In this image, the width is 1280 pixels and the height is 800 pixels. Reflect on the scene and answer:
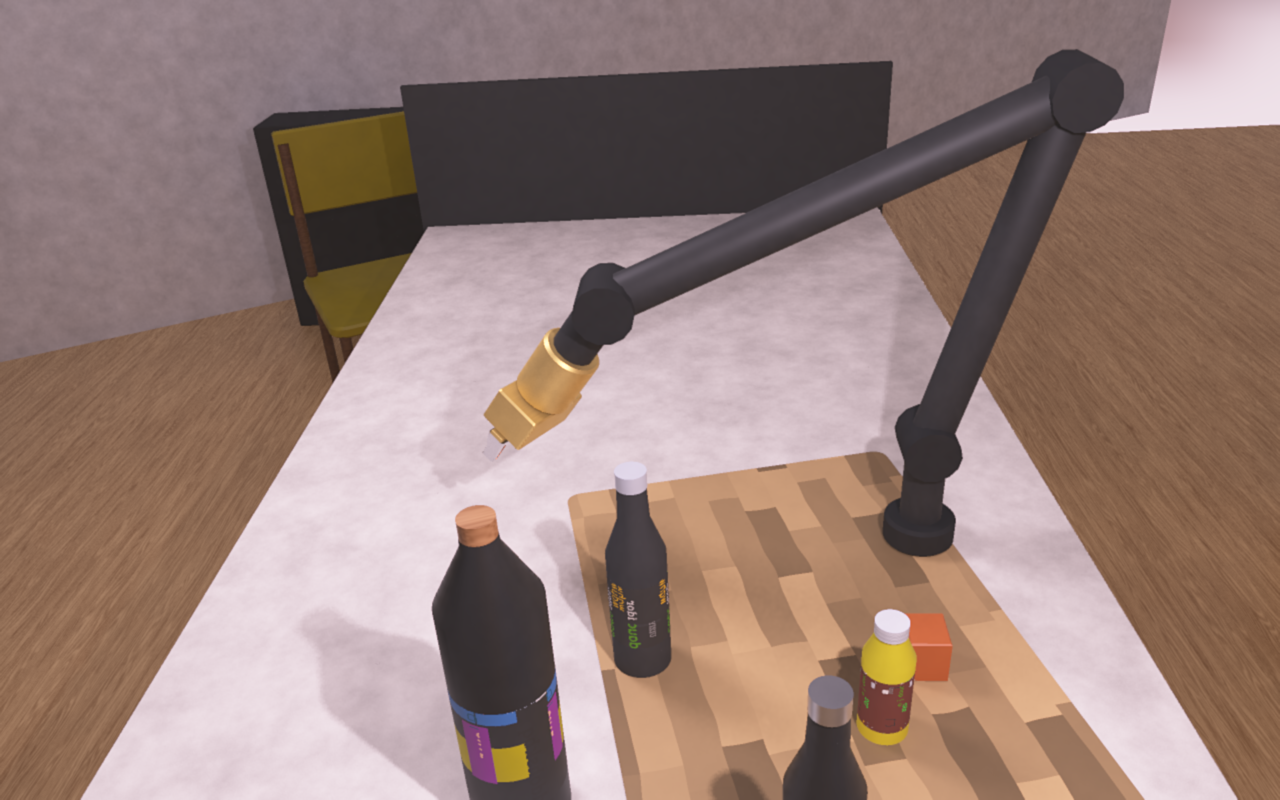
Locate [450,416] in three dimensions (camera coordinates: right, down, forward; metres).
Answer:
(-0.286, 0.025, 1.482)

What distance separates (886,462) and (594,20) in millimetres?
3006

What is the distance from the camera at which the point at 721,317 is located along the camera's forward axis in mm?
1742

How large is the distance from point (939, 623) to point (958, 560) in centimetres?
17.6

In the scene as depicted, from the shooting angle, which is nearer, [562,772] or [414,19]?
[562,772]

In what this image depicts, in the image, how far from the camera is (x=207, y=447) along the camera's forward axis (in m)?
2.812

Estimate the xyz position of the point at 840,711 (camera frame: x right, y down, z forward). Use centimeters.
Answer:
(13.2, 20.5, 64.8)

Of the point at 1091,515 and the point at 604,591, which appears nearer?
the point at 604,591

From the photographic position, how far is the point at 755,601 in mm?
1084

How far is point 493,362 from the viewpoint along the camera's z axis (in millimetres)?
1633

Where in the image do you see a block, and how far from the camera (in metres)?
(930, 646), 0.946 metres

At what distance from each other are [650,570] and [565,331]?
0.851 feet

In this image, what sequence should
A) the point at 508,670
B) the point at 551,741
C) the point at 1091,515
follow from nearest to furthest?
the point at 508,670
the point at 551,741
the point at 1091,515

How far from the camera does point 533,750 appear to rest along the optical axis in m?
0.788

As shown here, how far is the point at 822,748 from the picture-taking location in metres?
0.665

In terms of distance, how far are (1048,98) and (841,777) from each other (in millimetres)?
620

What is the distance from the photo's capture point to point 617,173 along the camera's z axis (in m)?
2.185

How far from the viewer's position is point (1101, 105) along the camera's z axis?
2.894 feet
